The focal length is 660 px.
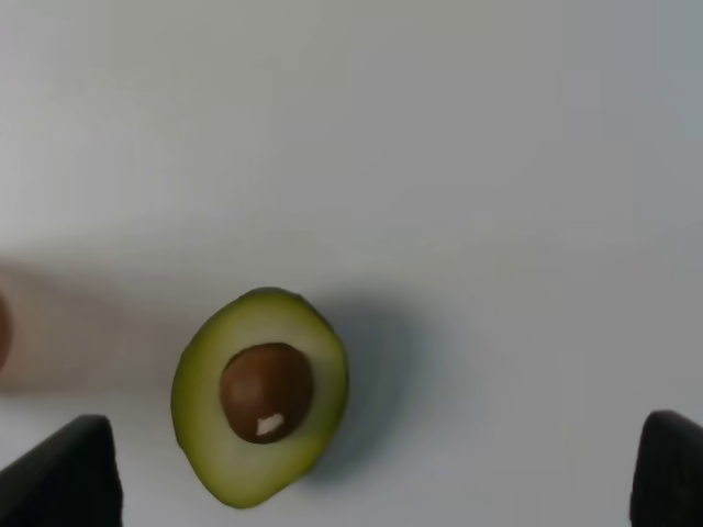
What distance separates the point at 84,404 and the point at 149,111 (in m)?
0.131

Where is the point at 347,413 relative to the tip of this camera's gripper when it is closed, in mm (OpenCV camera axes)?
(-5, 32, 167)

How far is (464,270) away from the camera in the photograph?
0.277 metres

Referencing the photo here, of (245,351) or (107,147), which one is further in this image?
(107,147)

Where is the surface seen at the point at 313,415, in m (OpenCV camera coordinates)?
(-0.014, 0.057, 0.256)

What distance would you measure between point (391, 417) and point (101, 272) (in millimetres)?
140

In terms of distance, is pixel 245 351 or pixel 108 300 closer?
pixel 245 351

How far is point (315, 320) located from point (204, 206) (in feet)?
0.245

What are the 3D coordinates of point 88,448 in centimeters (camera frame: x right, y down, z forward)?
(-4.2, 2.9, 10.7)

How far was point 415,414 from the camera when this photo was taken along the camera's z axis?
0.934ft

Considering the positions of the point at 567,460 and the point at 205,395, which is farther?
the point at 567,460

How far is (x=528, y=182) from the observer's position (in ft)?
0.893

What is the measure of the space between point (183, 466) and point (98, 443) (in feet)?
0.640

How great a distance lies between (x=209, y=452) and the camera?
25.4cm

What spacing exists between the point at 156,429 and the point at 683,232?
23.7 centimetres

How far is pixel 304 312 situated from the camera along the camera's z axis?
24.7 cm

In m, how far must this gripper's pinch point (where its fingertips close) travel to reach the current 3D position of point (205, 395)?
0.145

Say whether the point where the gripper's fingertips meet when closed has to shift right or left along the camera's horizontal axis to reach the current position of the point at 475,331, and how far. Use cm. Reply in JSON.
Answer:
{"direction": "right", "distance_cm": 4.8}

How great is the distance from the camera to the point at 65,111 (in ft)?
0.923

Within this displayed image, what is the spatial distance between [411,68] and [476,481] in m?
0.176

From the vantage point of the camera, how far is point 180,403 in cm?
25.3

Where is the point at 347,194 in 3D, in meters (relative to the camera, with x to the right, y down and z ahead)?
(-0.001, -0.031, 0.277)

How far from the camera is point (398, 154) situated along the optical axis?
0.274m

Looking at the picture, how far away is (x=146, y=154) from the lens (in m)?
0.281

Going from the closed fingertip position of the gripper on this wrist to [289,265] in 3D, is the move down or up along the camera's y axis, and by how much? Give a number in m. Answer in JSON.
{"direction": "up", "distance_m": 0.032}
